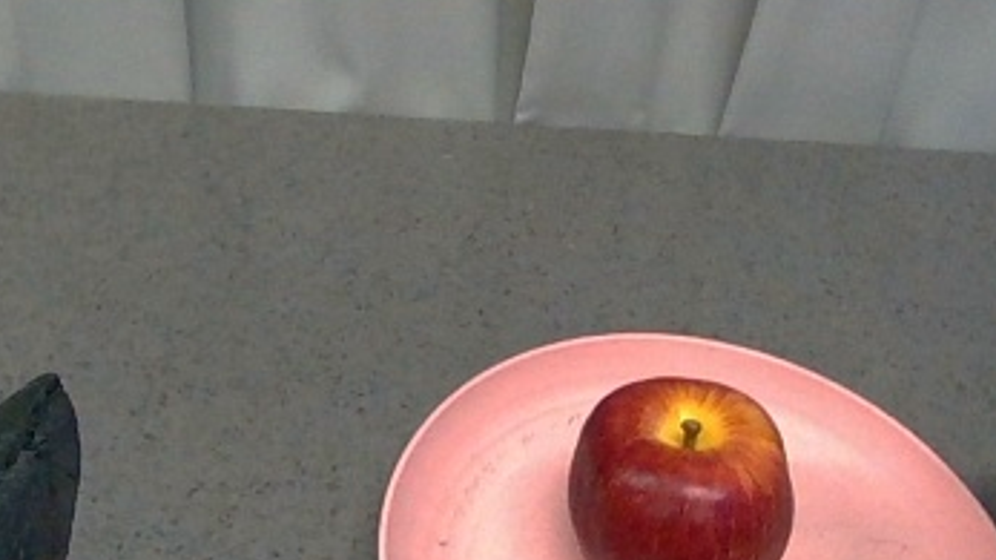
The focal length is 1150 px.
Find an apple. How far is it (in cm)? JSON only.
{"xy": [678, 481], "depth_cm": 36.5}
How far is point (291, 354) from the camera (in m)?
0.519
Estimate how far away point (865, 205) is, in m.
0.650
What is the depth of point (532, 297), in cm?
56.2
